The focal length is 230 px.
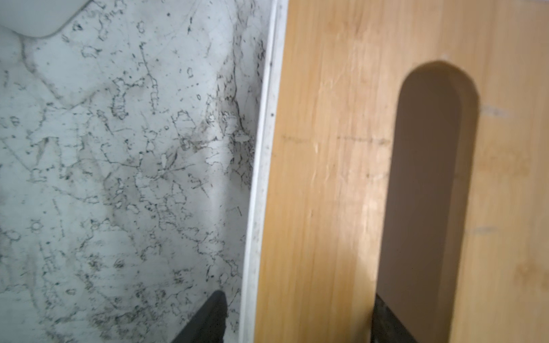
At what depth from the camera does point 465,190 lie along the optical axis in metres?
0.075

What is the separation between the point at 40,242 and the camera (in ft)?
0.443

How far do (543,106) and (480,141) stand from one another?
0.028m

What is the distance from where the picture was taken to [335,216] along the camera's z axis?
0.273 feet

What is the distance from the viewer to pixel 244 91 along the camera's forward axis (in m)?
0.133

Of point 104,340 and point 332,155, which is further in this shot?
point 104,340

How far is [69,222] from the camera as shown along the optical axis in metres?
0.135

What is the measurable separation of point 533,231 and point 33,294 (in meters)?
0.239

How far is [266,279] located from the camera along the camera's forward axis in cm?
8.3

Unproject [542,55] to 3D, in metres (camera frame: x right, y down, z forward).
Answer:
(0.098, -0.040, 0.076)

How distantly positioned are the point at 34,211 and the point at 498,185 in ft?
0.722

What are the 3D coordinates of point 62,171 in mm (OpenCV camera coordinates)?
(-117, 0, 134)

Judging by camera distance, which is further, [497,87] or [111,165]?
[111,165]

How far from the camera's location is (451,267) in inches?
3.17

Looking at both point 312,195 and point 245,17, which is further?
point 245,17

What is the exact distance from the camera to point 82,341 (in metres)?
0.136

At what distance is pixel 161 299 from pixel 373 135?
5.61 inches

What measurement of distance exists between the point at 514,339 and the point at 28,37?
263 millimetres

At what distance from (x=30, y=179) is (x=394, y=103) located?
18.9 cm

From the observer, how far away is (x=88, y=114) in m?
0.134

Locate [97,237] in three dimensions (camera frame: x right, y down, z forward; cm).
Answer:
(-10.0, 3.5, 13.5)
